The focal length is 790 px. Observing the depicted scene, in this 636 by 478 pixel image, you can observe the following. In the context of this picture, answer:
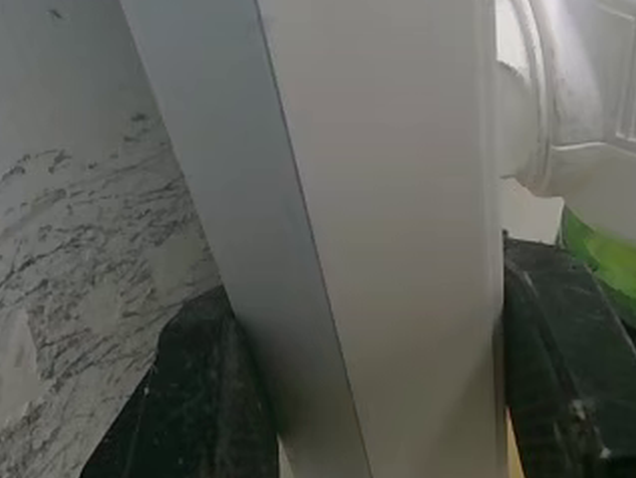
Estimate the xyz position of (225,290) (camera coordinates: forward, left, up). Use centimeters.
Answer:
(8.3, 1.0, -0.5)

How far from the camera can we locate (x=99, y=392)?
109 millimetres

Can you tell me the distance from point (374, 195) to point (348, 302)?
0.042 ft

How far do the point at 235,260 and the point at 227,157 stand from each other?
12 millimetres

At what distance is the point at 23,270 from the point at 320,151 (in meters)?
0.043

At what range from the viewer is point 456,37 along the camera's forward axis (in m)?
0.065

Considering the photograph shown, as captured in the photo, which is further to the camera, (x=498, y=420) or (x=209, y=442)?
(x=498, y=420)

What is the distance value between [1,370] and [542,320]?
6.3cm

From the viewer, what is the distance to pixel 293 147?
0.069 meters

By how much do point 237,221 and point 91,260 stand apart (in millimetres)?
33

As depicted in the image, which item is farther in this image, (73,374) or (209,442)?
(73,374)

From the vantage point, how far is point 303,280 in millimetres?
78

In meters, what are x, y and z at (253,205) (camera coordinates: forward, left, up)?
(0.074, 0.006, 0.003)

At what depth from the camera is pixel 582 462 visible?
0.062 metres

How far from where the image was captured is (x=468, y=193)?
0.072m

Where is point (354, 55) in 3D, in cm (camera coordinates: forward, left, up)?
(6.5, -0.3, 1.5)

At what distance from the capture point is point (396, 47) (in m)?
0.065

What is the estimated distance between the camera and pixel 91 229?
0.099 m

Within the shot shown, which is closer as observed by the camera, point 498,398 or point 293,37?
point 293,37

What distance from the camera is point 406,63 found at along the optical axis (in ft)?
0.216
